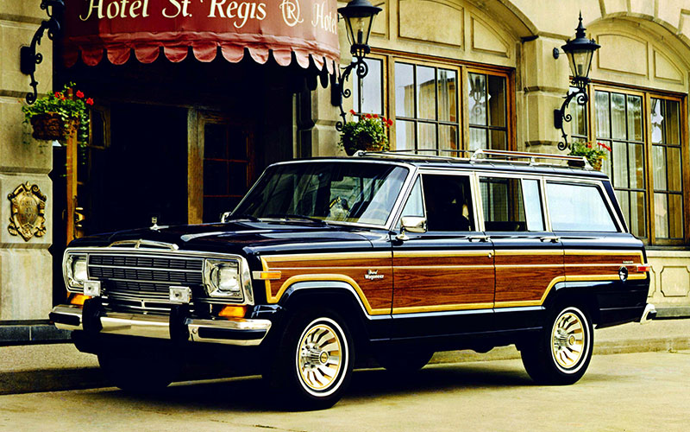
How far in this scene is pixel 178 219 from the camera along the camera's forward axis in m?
13.5

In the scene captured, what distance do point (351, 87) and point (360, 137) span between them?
1.04 metres

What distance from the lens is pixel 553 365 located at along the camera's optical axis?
29.4 ft

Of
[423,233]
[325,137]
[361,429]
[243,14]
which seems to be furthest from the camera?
[325,137]

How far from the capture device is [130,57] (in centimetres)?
1169

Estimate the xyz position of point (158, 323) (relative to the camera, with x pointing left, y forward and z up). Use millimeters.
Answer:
(1252, 6887, -720)

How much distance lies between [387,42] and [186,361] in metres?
7.72

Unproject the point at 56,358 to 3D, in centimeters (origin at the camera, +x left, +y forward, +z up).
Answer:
(248, 882, -122)

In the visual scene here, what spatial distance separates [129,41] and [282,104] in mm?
3463

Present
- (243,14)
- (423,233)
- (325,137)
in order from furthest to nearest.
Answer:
(325,137) > (243,14) > (423,233)

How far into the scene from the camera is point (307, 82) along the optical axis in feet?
43.0

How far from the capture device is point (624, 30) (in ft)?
56.9

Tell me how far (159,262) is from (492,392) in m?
3.07

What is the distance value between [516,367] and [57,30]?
19.1ft

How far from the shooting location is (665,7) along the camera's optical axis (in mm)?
17531

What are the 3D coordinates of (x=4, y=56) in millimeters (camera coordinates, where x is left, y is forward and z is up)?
(3631, 10961, 1698)

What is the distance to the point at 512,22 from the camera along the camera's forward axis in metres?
15.8

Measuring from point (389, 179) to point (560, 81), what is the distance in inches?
349

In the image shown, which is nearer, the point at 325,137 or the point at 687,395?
the point at 687,395

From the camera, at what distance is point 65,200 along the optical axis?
11.9m

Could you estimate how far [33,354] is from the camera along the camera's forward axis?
29.5ft

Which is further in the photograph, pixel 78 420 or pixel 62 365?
pixel 62 365

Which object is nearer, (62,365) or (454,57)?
(62,365)
